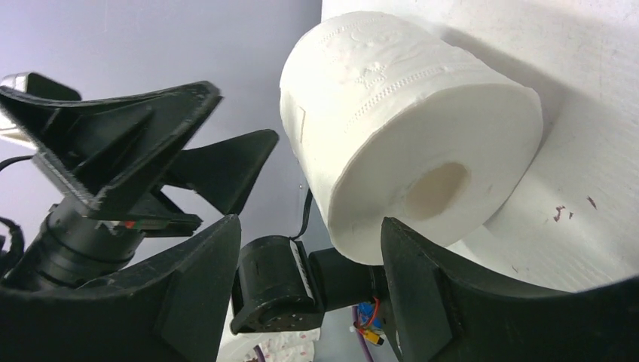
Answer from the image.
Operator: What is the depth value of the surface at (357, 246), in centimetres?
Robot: 16.3 cm
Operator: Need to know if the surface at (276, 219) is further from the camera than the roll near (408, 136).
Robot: Yes
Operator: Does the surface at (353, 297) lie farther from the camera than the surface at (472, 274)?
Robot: Yes
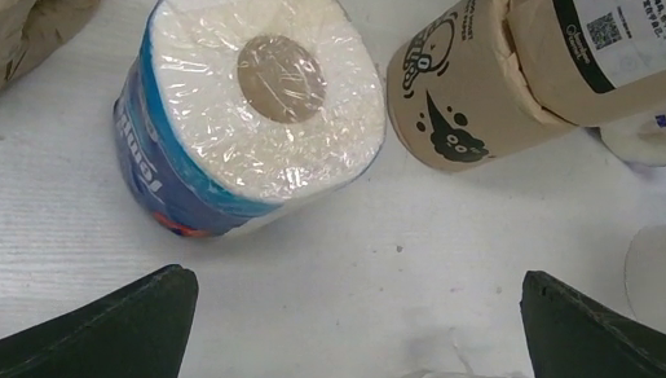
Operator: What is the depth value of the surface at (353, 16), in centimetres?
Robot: 41.1 cm
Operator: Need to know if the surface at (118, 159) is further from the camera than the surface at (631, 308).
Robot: No
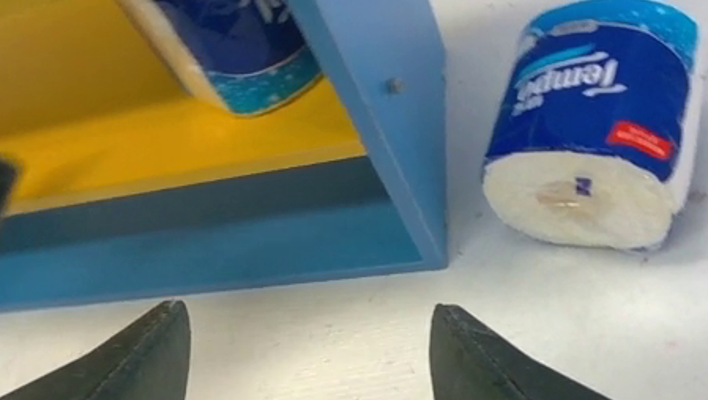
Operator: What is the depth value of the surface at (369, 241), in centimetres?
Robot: 46.6 cm
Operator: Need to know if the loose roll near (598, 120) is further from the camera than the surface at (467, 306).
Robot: No
